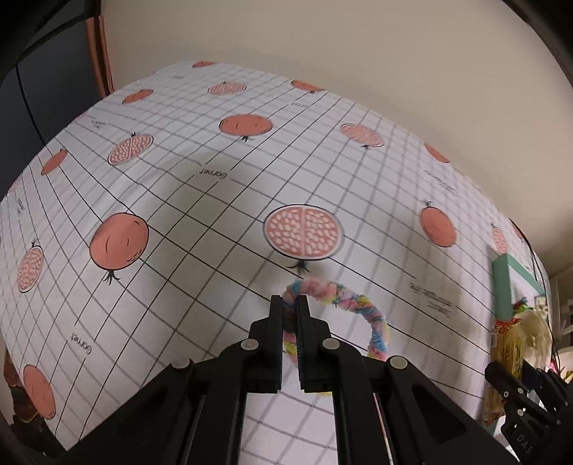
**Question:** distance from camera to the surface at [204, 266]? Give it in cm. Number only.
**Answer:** 16.9

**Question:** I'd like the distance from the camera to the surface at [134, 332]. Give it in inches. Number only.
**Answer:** 5.2

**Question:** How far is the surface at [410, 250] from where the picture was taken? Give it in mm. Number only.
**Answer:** 208

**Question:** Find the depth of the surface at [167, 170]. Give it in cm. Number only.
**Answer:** 20.9

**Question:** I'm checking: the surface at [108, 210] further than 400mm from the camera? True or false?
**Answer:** False

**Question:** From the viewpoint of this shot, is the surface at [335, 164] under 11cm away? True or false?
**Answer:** False

